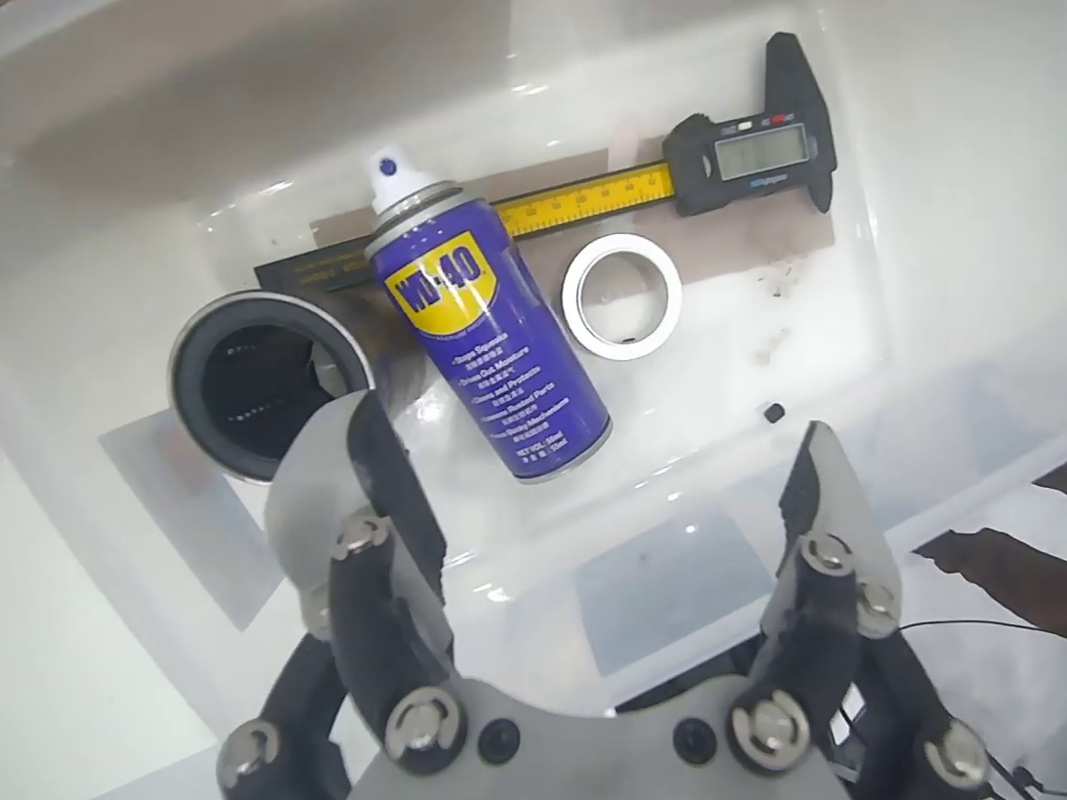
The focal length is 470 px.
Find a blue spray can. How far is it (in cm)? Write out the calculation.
Location: (481, 332)
Edge pixels: (423, 346), (530, 272)
Size in pixels = √((530 - 423)² + (346 - 272)²) = 130 px
Physical size ≈ 3.8 cm
Distance from the camera = focal length · physical size / size in pixels = 470 · 3.8 / 130 = 13.7 cm
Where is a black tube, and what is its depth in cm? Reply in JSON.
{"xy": [260, 384], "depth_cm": 13.3}
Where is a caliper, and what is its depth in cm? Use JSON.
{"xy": [762, 151], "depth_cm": 18.3}
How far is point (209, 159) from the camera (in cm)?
15.7
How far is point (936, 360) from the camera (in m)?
0.241
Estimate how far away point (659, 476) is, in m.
0.220
